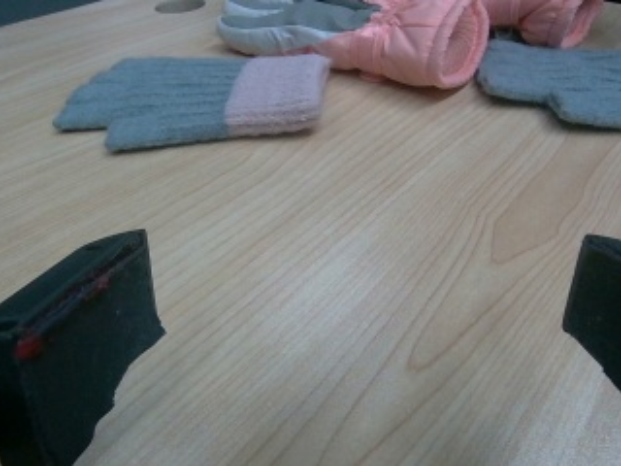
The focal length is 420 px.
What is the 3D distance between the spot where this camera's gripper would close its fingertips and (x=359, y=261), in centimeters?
5.3

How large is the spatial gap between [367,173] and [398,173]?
1.5cm

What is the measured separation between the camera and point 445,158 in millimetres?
214

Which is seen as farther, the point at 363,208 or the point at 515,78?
the point at 515,78

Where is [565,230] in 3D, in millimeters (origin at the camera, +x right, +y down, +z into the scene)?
(107, -1, 173)

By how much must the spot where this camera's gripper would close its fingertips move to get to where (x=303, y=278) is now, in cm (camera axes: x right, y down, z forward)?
(-1.5, 1.0, 4.7)

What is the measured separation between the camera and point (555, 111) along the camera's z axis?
0.757 feet

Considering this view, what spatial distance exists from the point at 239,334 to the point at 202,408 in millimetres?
26

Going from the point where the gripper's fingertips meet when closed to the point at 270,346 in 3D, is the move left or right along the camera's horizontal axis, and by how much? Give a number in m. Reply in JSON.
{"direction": "left", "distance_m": 0.025}

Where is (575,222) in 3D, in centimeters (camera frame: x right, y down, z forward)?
(11.3, -0.5, 17.6)

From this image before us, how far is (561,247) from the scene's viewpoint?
166 mm

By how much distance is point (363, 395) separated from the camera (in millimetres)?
127

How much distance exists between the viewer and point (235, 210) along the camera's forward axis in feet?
0.626

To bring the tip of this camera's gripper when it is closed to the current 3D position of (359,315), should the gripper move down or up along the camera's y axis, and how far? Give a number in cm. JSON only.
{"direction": "down", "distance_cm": 2.1}

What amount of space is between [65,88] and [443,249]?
0.277 m

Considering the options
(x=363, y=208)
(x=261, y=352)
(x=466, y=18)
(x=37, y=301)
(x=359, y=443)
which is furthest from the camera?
(x=466, y=18)

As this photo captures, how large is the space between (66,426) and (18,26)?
46.1cm

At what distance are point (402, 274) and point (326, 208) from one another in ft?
0.158

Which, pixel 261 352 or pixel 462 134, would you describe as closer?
pixel 261 352

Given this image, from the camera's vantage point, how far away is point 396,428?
4.68 inches

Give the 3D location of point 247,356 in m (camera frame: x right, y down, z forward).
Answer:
(-0.020, 0.040, 0.138)

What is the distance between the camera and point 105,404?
75 millimetres

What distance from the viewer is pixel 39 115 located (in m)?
0.265

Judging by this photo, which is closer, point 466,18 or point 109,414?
point 109,414

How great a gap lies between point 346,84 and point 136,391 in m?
0.224

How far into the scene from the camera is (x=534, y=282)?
154 millimetres

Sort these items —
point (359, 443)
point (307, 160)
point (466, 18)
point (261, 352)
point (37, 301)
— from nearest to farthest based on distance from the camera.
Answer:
point (37, 301)
point (359, 443)
point (261, 352)
point (307, 160)
point (466, 18)
